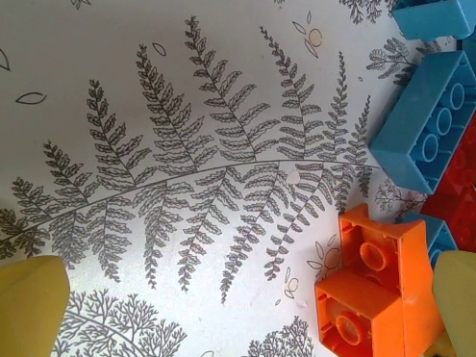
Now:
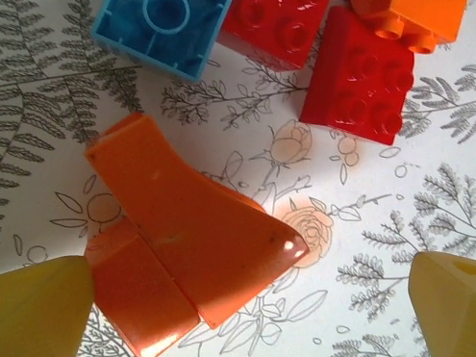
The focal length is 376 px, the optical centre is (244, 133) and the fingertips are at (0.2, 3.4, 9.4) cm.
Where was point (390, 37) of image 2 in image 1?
out of view
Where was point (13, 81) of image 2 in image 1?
[322, 159]
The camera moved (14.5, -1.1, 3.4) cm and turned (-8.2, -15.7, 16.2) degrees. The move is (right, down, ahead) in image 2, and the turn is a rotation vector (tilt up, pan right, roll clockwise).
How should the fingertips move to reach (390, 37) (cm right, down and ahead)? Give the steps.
In image 1: out of view, so can't triangulate
Depth by eye ≈ 13.2 cm
Right of the camera = (x − centre x) × depth / focal length = (390 − 244) × 13.2 / 376 = 5.1 cm
Down from the camera = (y − centre y) × depth / focal length = (37 − 133) × 13.2 / 376 = -3.4 cm
From the fingertips = (right, down, depth) − fingertips = (5.1, -3.4, 13.2) − (0.2, 3.4, 9.4) = (4.9, -6.8, 3.8) cm
Is that point where the fingertips would close? no
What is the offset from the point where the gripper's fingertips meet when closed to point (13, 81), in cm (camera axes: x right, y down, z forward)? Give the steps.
In image 1: (322, 159)
Lens distortion: small
Without the rotation = (322, 159) rotated by (8.2, 15.7, -16.2) degrees = (435, 64)
Disparity in x = 435 − 13 = 422 px
Pixels from centre = 435 − 244 = 191 px
Depth = (focal length × move right − pixels from centre × move ahead) / disparity = (376 × 14.5 − 191 × 3.4) / 422 = (5452 − 649.4) / 422 = 4802.6 / 422 = 11.4 cm
Right of the camera = (x − centre x) × depth / focal length = (13 − 244) × 11.4 / 376 = -7.0 cm
Down from the camera = (y − centre y) × depth / focal length = (81 − 133) × 11.4 / 376 = -1.6 cm
From the fingertips = (right, down, depth) − fingertips = (-7.0, -1.6, 11.4) − (0.2, 3.4, 9.4) = (-7.2, -5.0, 2.0) cm
Is that point where the fingertips would close? no
